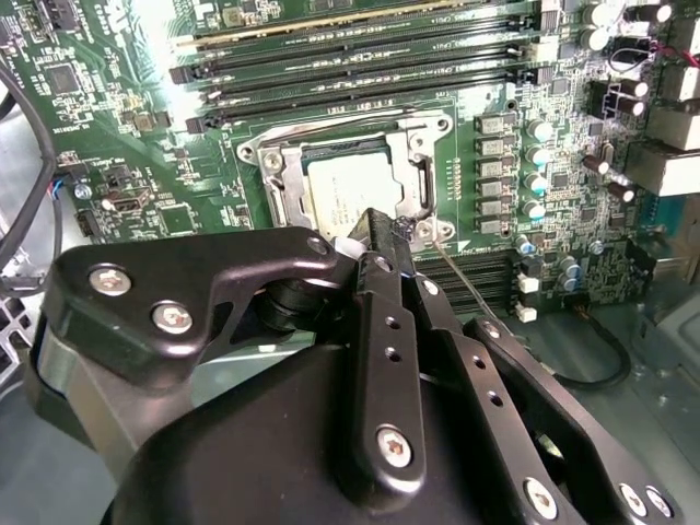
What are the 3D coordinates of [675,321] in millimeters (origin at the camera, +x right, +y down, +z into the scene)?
(150, 28, 197)

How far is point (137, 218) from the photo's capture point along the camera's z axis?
0.738 ft

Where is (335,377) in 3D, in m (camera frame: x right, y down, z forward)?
(-0.003, 0.023, 0.083)

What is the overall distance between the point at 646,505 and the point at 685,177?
0.540 feet

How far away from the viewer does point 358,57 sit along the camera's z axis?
0.612 feet

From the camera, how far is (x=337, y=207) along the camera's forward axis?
21.4 centimetres

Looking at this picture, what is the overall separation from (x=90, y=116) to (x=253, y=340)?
0.157 metres

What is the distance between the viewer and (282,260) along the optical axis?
0.103 meters

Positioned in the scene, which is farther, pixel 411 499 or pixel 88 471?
pixel 88 471

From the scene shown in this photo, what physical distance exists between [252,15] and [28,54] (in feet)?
0.328

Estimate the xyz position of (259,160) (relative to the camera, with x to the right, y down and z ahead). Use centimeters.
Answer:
(-4.2, -4.8, 20.6)

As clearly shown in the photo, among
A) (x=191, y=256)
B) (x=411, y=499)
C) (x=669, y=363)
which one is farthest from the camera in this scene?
(x=669, y=363)

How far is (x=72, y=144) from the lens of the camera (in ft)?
0.676

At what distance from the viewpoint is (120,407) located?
6.6 centimetres

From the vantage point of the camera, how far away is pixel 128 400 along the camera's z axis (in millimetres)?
67

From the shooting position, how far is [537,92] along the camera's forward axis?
0.644 feet

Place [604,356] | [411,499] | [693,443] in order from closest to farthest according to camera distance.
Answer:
[411,499] → [693,443] → [604,356]

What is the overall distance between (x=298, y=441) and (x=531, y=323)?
8.70 inches

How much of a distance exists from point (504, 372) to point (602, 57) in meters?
0.159

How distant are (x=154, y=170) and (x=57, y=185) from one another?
4.2cm

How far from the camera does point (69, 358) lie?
0.231ft

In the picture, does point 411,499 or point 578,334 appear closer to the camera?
point 411,499
